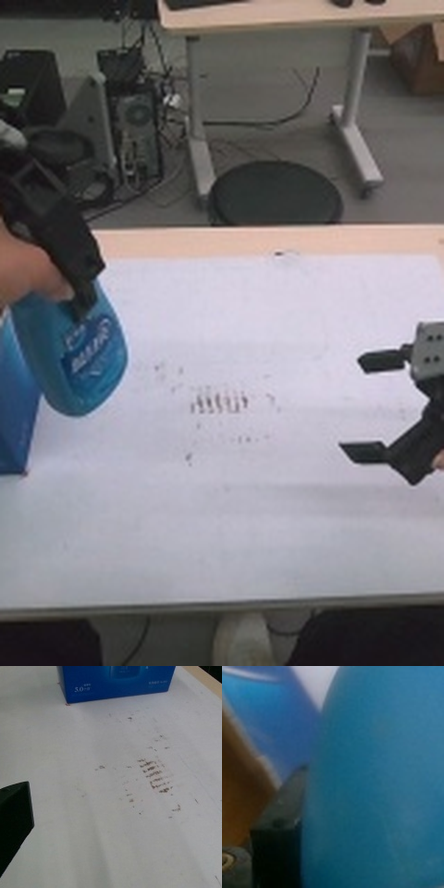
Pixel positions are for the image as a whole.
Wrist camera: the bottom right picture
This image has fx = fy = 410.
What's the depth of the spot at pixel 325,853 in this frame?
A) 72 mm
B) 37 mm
A)
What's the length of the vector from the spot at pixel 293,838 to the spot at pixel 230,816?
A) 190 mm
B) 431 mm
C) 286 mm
C)
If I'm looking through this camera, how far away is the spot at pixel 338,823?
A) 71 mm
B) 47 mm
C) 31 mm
A)
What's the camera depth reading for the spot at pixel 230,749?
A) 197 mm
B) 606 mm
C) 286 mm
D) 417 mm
D)
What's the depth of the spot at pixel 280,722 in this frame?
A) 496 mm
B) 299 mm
B)
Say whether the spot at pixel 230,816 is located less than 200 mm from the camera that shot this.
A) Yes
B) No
B)
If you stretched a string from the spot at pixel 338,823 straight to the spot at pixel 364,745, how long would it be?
14 mm.
